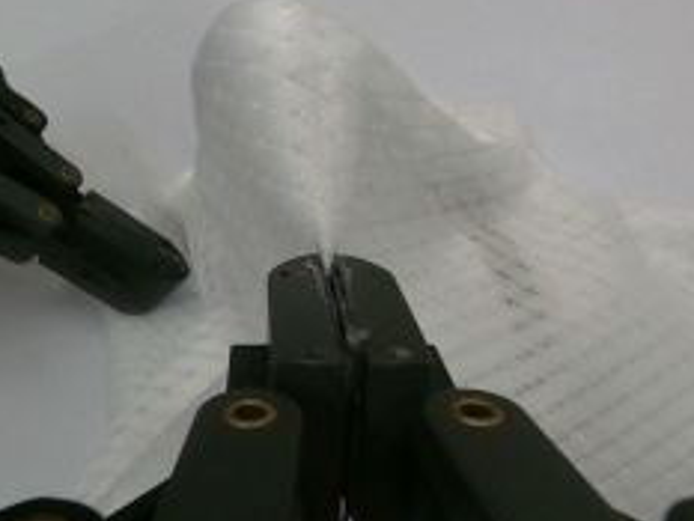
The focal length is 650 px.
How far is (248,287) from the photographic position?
0.616 feet

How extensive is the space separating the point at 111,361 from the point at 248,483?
0.520 feet

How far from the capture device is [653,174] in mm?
235

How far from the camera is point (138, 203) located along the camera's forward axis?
240 millimetres

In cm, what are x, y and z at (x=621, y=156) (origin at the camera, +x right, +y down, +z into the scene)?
(9.6, -3.7, 24.0)

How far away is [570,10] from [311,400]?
258 mm

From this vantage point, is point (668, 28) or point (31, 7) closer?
point (668, 28)

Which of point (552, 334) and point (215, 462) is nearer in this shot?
point (215, 462)

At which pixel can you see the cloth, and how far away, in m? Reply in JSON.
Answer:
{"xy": [555, 305], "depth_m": 0.204}

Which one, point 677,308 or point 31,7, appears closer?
point 677,308

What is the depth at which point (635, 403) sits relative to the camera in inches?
7.46

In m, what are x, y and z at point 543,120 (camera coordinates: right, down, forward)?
(0.073, -0.052, 0.253)

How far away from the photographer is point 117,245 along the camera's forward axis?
0.622 ft

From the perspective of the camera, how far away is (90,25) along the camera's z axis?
1.002 feet

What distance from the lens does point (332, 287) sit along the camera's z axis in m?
0.106

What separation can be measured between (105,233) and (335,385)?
13.2 cm

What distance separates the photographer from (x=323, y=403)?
8.0 centimetres
